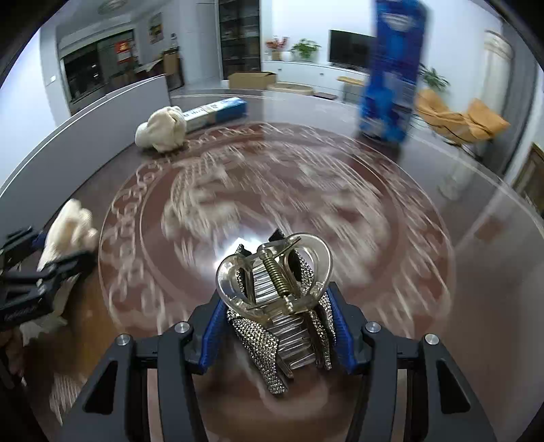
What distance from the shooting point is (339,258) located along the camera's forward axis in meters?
0.14

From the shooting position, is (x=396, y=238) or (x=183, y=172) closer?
(x=396, y=238)

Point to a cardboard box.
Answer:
[251, 80]

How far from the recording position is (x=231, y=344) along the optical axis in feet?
0.34

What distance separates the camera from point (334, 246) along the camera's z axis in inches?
5.70

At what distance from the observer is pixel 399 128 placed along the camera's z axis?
22.0 cm

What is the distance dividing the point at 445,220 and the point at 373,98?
0.18 m

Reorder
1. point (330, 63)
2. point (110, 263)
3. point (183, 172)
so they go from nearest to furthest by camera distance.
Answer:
point (110, 263) → point (183, 172) → point (330, 63)

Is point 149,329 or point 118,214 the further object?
point 118,214

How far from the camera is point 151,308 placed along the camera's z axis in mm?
114

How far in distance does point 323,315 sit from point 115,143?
1.280ft

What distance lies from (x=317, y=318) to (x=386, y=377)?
49 millimetres

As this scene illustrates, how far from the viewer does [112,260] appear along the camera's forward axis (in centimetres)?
13.9

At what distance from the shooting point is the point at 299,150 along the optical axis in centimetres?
23.2

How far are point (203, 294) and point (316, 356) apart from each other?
3.03 inches

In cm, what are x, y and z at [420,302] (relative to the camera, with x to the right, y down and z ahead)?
(10.3, 5.0, 10.8)

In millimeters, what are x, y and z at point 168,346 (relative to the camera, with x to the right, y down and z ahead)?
(-36, 42, 59)

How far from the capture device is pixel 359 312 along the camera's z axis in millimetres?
81
